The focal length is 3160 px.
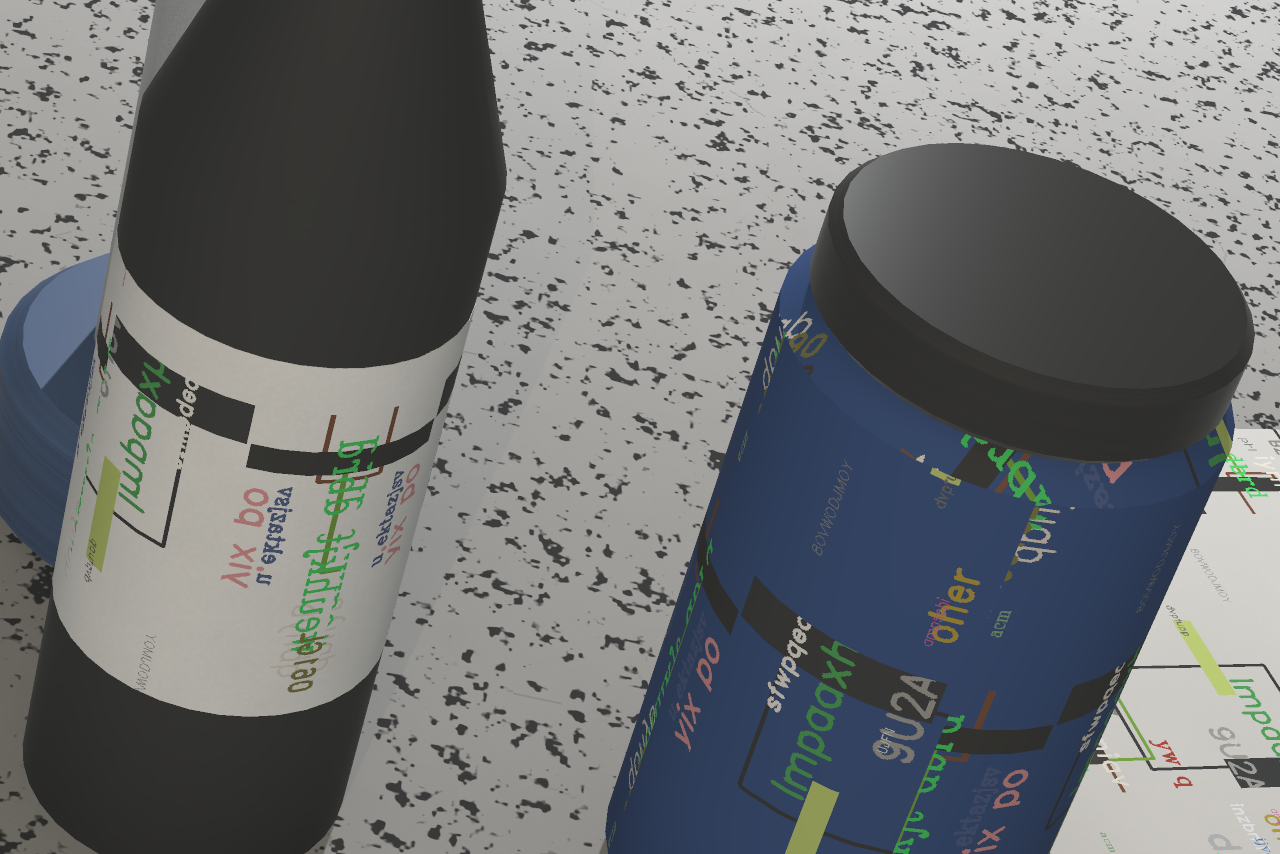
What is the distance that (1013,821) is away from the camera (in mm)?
545

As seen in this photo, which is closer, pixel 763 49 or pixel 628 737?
pixel 628 737

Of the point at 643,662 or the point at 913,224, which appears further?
the point at 643,662

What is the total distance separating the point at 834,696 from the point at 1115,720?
123mm

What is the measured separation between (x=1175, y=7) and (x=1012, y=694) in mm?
476

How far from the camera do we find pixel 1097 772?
0.617m

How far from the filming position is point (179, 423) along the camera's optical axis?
0.509 metres

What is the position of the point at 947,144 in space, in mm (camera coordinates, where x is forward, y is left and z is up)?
(541, -53, 48)

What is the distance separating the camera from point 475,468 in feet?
2.239

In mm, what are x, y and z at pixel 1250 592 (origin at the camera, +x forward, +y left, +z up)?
(679, -131, -36)

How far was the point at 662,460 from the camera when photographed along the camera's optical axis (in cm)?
70.2

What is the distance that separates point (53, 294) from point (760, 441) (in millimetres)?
178

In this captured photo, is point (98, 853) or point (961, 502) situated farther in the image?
point (98, 853)

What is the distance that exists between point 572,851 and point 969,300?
0.151 m

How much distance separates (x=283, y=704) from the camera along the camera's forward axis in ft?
1.782

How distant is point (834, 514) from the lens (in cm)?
51.2

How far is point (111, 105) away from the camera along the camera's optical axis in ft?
2.502
